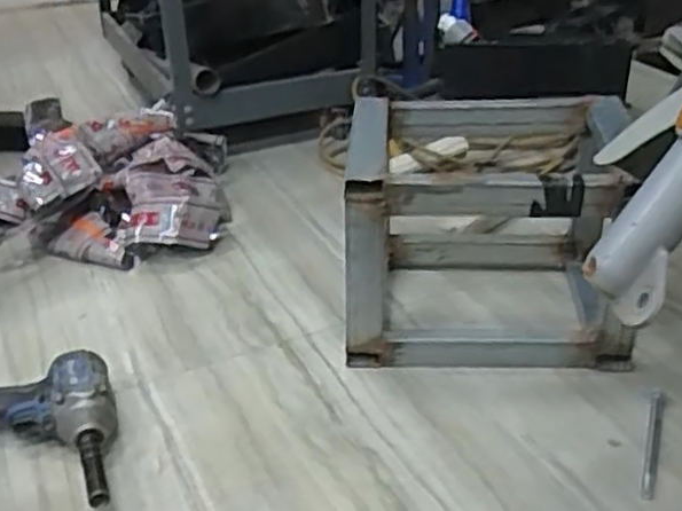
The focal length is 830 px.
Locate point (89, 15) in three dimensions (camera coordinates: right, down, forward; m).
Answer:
(-0.672, -0.643, 2.241)

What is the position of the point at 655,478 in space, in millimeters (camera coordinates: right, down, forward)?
(295, 209, 776)

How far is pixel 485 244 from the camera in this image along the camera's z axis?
1096 millimetres

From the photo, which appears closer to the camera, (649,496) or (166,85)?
(649,496)

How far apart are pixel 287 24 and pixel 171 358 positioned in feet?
2.306

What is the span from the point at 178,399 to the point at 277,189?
1.731 feet

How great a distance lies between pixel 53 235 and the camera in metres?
1.206

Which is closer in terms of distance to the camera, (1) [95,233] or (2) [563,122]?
(2) [563,122]

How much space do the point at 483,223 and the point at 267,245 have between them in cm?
32.0

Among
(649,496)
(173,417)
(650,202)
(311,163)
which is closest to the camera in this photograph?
(650,202)

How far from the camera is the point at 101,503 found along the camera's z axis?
2.454 ft

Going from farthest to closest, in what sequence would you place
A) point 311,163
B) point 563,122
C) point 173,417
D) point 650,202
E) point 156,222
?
point 311,163
point 156,222
point 563,122
point 173,417
point 650,202

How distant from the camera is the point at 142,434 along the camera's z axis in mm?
851

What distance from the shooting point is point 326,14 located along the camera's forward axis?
1443mm

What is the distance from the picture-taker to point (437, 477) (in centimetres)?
78.1

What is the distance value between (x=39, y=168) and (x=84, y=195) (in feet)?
0.306

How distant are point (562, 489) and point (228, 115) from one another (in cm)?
86.0

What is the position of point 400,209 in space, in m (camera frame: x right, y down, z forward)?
(0.059, -0.046, 0.828)

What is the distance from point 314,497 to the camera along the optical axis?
2.488 ft

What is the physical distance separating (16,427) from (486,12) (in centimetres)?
169.5

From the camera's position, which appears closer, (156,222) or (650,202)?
(650,202)

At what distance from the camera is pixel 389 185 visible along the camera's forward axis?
81.6 cm

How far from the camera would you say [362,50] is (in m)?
1.448
